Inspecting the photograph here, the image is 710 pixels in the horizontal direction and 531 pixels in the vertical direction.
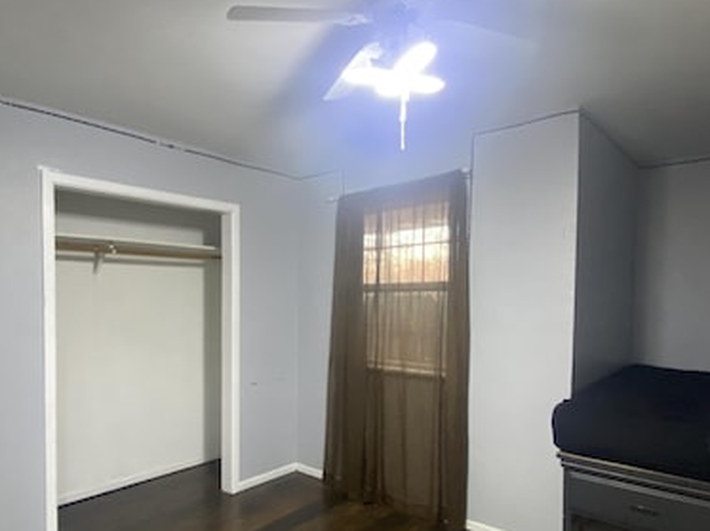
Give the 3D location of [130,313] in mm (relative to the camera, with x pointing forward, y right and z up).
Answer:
(3321, -1673, -360)

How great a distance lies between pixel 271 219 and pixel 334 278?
67 centimetres

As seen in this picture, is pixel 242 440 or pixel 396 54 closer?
pixel 396 54

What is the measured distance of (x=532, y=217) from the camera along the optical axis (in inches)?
111

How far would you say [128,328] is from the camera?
10.8ft

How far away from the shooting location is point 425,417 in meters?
3.06

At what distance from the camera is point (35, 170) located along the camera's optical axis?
2302mm

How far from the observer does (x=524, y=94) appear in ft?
8.14

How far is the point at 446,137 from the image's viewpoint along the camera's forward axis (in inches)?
122

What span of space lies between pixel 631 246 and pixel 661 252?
0.72 feet

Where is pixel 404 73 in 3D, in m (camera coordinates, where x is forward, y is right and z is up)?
(1.82, 0.15, 0.65)

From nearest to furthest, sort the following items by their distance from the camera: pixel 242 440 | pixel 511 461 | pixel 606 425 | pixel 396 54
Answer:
pixel 396 54 → pixel 606 425 → pixel 511 461 → pixel 242 440

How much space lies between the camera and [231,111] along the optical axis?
2.50 m

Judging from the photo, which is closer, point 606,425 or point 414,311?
point 606,425

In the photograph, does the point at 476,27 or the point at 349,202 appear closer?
the point at 476,27

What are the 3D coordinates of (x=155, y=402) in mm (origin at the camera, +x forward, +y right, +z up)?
(3422, -1556, -1066)

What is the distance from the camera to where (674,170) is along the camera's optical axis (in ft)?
12.0

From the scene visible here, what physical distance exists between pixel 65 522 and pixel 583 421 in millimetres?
2941

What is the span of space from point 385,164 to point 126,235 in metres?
1.88

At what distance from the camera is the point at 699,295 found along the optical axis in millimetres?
3481

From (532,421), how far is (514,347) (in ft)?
1.35

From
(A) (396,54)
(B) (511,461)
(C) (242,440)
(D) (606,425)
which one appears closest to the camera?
(A) (396,54)

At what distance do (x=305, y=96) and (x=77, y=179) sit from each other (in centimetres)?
129
